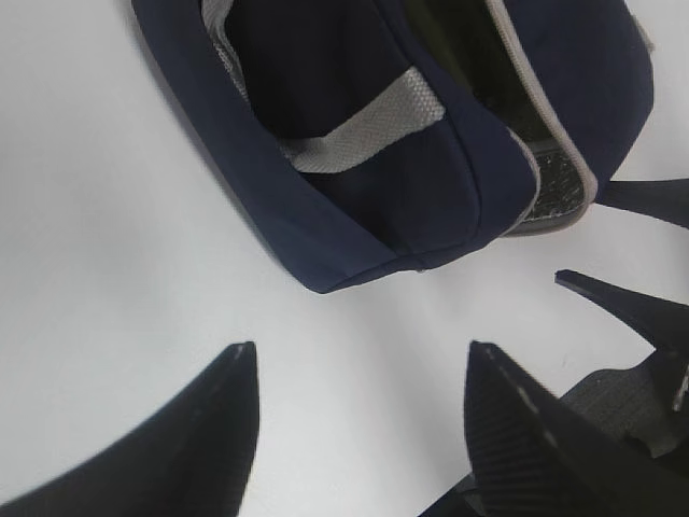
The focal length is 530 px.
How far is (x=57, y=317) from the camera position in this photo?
337 millimetres

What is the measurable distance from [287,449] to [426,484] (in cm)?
11.7

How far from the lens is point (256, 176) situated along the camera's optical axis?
0.293 metres

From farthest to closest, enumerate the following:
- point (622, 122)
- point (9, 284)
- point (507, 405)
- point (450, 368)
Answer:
1. point (450, 368)
2. point (9, 284)
3. point (622, 122)
4. point (507, 405)

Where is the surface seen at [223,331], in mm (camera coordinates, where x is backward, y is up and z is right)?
(-373, -63, -85)

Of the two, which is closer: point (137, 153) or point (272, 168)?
point (272, 168)

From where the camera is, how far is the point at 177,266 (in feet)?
1.203

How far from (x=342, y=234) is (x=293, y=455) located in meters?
0.198

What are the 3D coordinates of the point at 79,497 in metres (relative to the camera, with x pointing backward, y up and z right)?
(-0.069, -0.033, -0.034)

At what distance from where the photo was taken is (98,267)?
349 mm

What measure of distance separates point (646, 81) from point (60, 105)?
34.2 centimetres

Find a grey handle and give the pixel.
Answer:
(362, 123)

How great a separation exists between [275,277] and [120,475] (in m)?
0.316

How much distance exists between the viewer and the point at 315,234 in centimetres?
28.3

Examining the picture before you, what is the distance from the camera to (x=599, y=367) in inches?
19.20

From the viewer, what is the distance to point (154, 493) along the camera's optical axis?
75mm

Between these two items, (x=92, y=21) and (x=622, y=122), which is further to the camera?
(x=92, y=21)

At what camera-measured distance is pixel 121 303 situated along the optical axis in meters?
0.352
